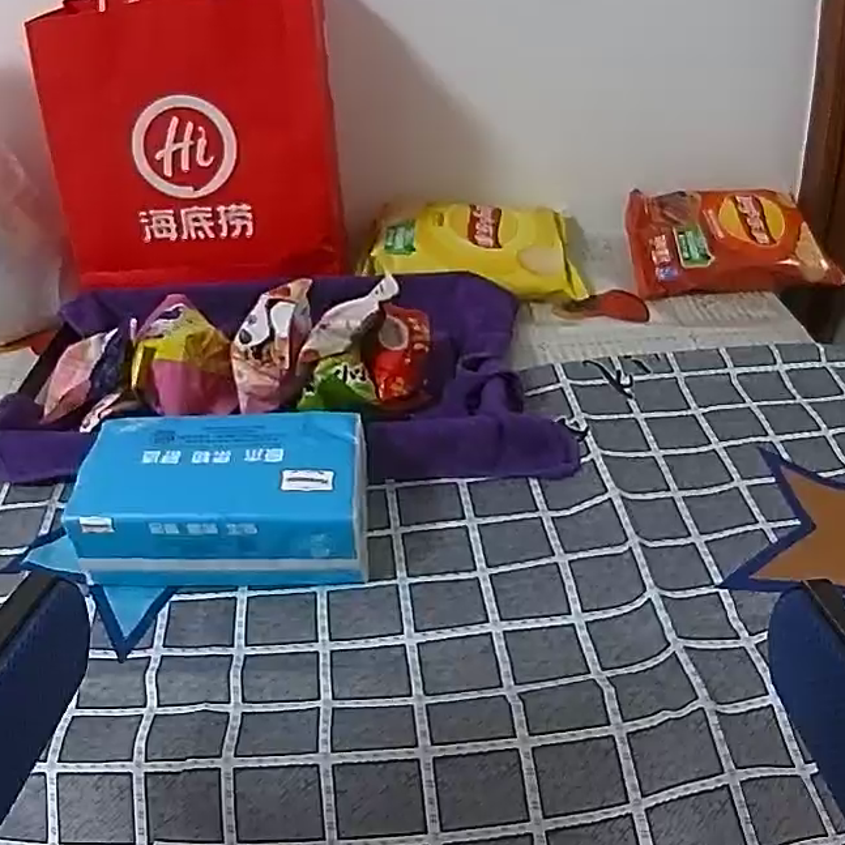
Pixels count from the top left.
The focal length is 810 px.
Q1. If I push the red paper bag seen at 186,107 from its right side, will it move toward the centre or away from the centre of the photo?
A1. Away from the centre

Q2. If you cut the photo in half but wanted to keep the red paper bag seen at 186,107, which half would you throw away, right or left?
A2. Right

